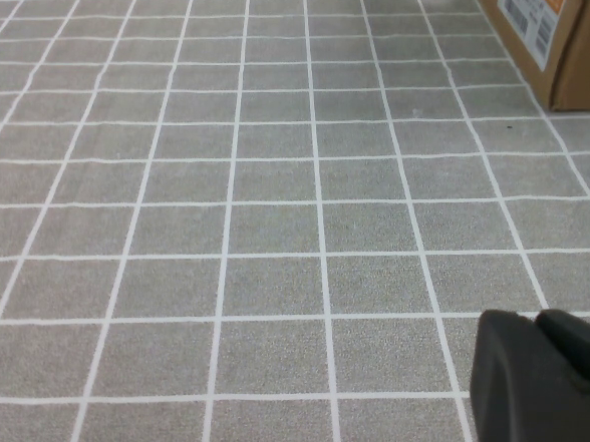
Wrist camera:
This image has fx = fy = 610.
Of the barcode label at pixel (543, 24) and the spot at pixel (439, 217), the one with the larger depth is the barcode label at pixel (543, 24).
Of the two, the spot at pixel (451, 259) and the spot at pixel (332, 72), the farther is the spot at pixel (332, 72).
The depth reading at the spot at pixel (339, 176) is 0.348m.
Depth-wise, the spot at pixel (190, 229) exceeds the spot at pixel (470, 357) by 0.061m.
